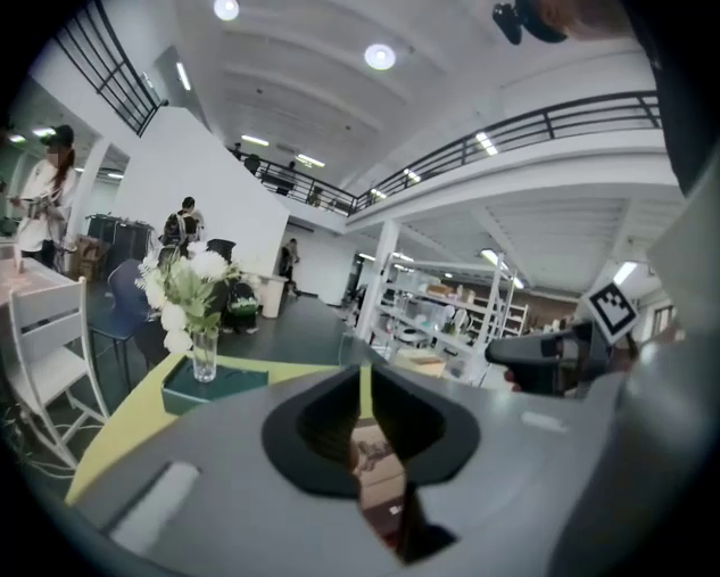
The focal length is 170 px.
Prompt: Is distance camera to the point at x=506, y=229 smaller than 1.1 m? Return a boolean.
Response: False

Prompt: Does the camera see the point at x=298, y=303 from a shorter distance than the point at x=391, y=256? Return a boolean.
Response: False

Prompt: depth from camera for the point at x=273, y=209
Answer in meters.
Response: 2.85

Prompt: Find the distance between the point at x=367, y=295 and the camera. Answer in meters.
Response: 3.19

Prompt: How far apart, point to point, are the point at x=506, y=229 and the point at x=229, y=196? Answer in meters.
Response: 4.98

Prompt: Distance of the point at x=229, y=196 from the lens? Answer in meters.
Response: 2.38

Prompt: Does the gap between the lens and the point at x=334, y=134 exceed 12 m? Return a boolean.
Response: False

